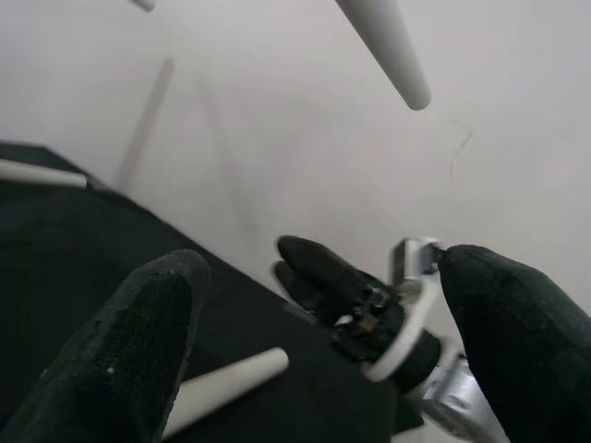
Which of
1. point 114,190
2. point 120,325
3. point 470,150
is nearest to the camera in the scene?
point 120,325

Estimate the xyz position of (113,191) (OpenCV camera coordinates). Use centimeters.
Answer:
(-38.7, -6.0, 78.4)

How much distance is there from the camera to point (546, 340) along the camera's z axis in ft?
0.210

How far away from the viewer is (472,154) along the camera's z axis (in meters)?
0.595

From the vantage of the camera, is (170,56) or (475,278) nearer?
(475,278)

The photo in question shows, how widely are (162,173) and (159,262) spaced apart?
2.558 feet

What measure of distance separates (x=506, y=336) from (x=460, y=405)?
20.9 centimetres

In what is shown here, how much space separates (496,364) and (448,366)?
21.6 centimetres

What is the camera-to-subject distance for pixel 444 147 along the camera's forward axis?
607 millimetres

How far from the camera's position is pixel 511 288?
0.243 feet

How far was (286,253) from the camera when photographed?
31.0cm

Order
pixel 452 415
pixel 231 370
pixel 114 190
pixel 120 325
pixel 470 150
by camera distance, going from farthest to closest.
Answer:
pixel 114 190, pixel 470 150, pixel 231 370, pixel 452 415, pixel 120 325

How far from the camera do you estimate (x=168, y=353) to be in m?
0.074

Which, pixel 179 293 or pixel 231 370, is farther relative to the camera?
pixel 231 370

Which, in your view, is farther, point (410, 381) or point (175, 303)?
point (410, 381)

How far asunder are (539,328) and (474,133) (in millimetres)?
597

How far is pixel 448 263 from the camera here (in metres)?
0.097

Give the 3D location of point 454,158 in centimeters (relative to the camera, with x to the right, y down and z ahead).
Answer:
(25.1, -10.0, 60.3)

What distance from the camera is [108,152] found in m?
0.848

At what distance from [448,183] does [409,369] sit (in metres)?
0.415

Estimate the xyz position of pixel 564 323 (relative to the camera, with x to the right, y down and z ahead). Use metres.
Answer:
(0.045, 0.017, 0.063)

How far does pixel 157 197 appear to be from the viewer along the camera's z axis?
82.2 centimetres
